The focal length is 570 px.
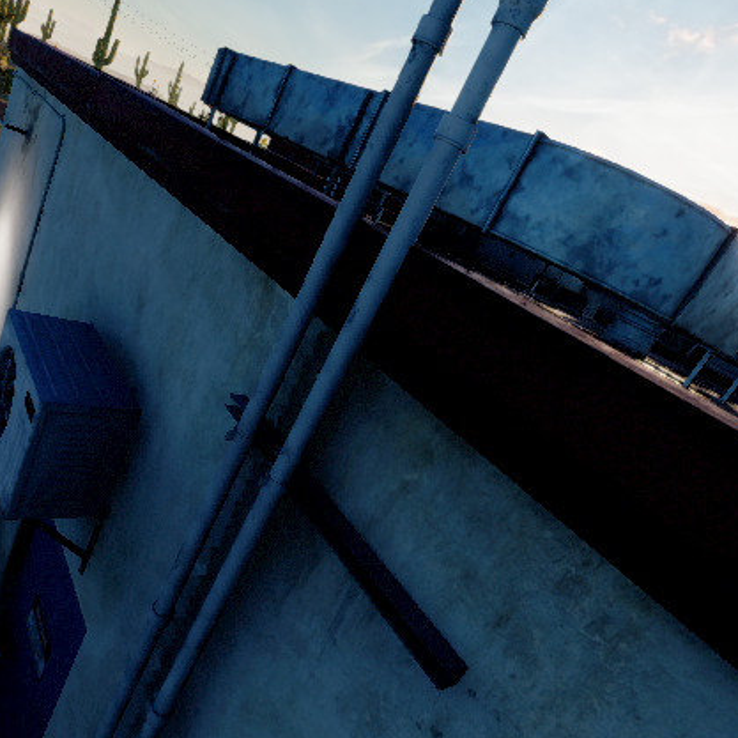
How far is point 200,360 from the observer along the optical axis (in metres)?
1.97

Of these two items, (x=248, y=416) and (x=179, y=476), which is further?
(x=179, y=476)

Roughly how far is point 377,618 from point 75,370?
160 centimetres

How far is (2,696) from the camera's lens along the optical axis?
10.5ft

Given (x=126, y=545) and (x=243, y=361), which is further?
(x=126, y=545)

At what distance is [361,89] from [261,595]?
2674mm

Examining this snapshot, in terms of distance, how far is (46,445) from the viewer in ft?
6.43

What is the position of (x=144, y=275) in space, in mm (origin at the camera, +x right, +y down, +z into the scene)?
(-991, -409, 2405)

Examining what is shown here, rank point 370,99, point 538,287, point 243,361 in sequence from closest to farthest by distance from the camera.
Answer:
point 243,361 < point 370,99 < point 538,287

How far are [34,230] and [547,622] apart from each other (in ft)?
13.2

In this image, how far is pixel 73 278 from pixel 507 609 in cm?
293

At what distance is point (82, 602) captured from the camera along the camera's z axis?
7.88 feet

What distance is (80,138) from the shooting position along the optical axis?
3303mm

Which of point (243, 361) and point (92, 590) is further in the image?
point (92, 590)

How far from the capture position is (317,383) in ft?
4.38

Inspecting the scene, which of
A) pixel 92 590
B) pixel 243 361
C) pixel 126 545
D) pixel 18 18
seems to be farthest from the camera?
pixel 18 18

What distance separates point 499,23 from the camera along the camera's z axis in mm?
1130

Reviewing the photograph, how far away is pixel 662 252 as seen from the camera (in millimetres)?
2289

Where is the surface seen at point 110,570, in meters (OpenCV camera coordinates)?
(-1.09, 0.85, 2.25)

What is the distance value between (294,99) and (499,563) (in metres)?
3.27

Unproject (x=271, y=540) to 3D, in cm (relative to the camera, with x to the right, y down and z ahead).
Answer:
(-28, 49, 157)

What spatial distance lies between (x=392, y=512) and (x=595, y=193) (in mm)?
1573

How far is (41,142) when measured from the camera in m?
3.95
